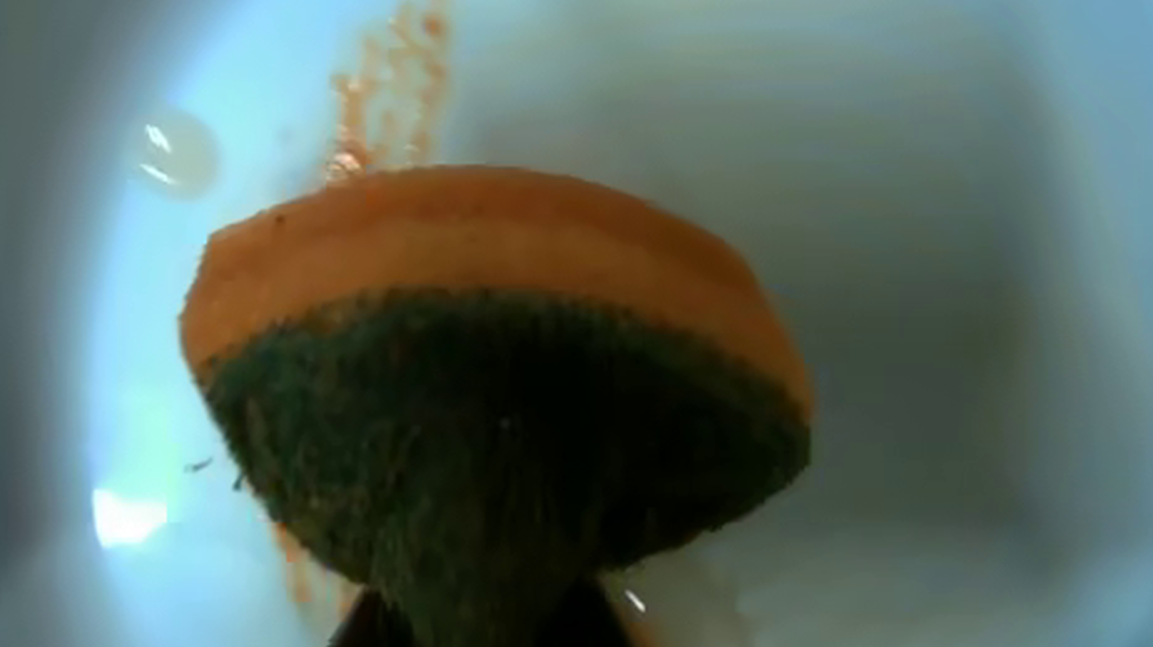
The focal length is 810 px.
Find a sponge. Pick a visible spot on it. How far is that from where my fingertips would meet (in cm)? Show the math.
Where the fingertips would meet: at (479, 542), depth ≈ 9.5 cm
Sponge: at (489, 349), depth ≈ 7.0 cm
Forward = object depth - fingertip depth = 7.0 - 9.5 = -2.5 cm
Right of the fingertips ≈ 0.1 cm
Down from the fingertips ≈ -2.6 cm
Total distance = √(forward² + right² + down²) = √((-2.5)² + 0.1² + (-2.6)²) = 3.6 cm
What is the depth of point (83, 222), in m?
0.083
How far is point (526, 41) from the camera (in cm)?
8.6
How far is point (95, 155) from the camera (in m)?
0.081
